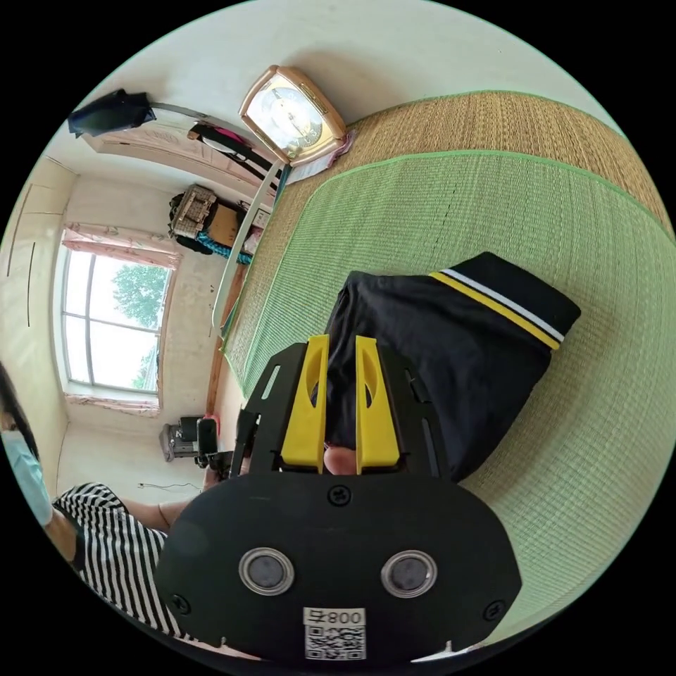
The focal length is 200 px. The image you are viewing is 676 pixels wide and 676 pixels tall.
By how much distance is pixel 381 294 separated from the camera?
0.920ft

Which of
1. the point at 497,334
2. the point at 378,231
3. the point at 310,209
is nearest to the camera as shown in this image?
the point at 497,334

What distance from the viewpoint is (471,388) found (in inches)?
7.25

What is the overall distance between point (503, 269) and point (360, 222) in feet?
1.04

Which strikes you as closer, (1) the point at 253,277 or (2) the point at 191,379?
(1) the point at 253,277

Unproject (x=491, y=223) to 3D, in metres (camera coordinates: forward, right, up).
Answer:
(0.193, 0.224, 0.172)

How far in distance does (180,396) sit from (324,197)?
4.14m

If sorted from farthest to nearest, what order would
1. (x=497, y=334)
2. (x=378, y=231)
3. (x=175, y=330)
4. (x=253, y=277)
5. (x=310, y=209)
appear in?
(x=175, y=330)
(x=253, y=277)
(x=310, y=209)
(x=378, y=231)
(x=497, y=334)

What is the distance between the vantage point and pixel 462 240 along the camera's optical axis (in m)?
0.23

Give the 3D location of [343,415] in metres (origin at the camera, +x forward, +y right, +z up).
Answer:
(0.304, 0.015, -0.113)

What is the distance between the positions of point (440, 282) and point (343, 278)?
0.726ft

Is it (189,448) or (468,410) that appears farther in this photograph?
(189,448)

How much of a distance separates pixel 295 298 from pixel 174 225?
2.21 m

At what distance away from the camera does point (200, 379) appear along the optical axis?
322.5cm

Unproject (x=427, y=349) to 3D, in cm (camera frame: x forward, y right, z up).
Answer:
(22.7, 11.5, -0.6)

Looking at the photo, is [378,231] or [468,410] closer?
[468,410]

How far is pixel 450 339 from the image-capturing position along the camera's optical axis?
20.7 cm

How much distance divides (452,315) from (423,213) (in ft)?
0.67

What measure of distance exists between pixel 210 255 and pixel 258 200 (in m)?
2.33

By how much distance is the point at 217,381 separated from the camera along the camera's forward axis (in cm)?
342.8

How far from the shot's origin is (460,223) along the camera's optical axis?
0.744ft

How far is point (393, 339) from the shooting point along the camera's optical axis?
265 mm

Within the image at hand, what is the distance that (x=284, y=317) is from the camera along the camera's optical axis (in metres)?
0.54
